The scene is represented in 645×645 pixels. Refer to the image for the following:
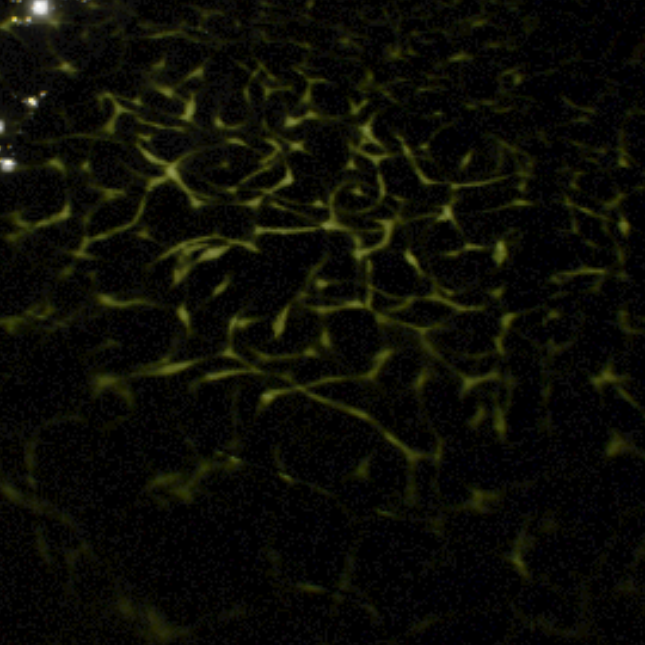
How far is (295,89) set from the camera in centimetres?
841

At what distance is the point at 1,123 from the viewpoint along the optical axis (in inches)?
269

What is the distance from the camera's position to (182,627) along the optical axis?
473cm

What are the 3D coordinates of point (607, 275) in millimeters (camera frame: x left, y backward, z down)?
(-2551, -7202, -456)

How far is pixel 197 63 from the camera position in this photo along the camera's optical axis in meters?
8.37

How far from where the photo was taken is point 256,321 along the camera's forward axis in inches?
251

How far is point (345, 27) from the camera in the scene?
32.6ft

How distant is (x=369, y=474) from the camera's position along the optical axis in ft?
18.0

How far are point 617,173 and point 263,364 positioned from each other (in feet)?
15.2

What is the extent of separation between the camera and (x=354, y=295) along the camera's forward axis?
6.82 metres

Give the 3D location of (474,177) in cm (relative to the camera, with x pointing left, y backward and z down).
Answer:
(-158, -818, -156)

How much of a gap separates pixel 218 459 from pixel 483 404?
214 cm

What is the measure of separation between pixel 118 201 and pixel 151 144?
0.94 meters

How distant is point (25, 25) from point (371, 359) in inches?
207

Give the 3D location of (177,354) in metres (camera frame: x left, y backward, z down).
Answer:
(1.14, -5.88, 0.23)

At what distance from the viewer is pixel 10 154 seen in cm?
670
